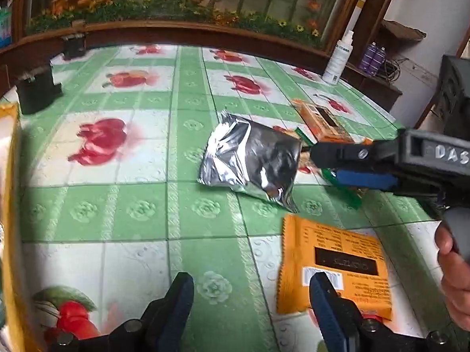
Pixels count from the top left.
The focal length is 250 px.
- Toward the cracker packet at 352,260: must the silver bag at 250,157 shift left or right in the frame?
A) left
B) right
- B
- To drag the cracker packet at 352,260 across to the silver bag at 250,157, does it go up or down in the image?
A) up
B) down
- A
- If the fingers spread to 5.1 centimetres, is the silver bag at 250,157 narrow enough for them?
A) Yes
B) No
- B
